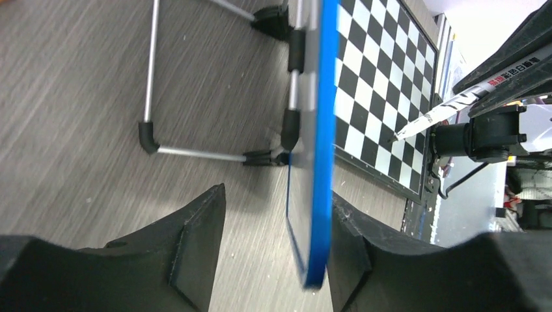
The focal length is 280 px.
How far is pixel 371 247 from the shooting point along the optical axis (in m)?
0.069

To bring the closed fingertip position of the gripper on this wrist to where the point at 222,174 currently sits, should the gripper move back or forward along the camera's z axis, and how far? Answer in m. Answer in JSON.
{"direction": "forward", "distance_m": 0.116}

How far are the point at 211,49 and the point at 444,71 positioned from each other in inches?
22.67

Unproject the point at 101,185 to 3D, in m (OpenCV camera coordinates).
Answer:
(-0.126, 0.020, 0.202)

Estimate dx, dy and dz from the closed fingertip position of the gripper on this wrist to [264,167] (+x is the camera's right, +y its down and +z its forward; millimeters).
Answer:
(-9, -8, 149)

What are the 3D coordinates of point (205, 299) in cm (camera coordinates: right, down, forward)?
(-2.7, 5.5, 10.9)

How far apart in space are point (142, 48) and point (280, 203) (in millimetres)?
197

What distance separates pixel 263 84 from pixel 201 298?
236 millimetres

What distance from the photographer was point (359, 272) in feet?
0.254

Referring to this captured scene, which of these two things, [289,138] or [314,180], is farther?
[289,138]

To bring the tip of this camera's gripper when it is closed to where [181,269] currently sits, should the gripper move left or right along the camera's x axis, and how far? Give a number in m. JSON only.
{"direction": "left", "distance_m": 0.024}

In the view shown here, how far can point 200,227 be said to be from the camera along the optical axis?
9.9 centimetres

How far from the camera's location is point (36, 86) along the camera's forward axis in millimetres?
181

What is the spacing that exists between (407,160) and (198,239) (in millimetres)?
433

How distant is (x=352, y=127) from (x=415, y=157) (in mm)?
182

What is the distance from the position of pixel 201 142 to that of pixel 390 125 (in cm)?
30.1

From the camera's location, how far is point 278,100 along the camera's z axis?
0.313m

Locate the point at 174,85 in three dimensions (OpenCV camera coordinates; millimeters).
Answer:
(-86, -62, 239)

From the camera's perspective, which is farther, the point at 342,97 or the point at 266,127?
the point at 342,97

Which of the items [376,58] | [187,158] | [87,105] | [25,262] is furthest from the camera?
[376,58]

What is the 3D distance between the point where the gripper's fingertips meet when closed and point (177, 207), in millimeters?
122

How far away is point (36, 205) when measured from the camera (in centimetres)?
17.9

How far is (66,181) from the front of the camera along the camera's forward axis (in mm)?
189

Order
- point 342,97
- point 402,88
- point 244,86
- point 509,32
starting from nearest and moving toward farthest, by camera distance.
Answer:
1. point 244,86
2. point 342,97
3. point 402,88
4. point 509,32

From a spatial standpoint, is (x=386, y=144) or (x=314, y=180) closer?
(x=314, y=180)

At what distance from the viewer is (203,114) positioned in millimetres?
255

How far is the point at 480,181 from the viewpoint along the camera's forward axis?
762 millimetres
